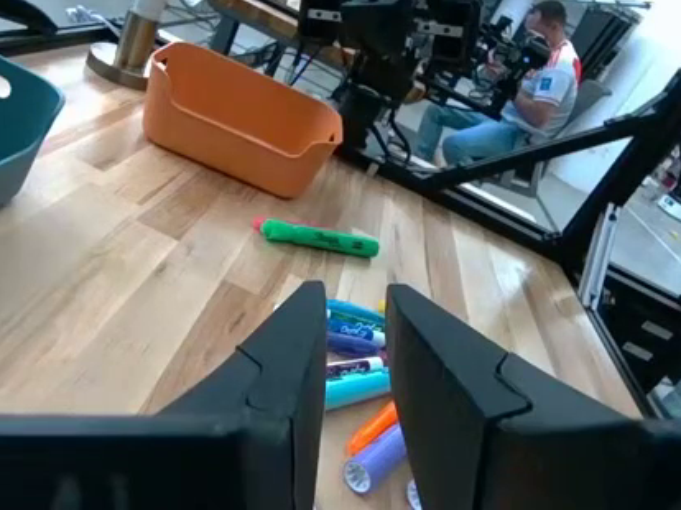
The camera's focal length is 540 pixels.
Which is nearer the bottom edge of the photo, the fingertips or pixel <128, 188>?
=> the fingertips
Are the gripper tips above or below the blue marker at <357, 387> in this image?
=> above
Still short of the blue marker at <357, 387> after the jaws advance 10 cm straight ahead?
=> yes
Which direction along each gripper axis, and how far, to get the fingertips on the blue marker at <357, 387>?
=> right 1.6 cm, down 16.5 cm, forward 19.1 cm
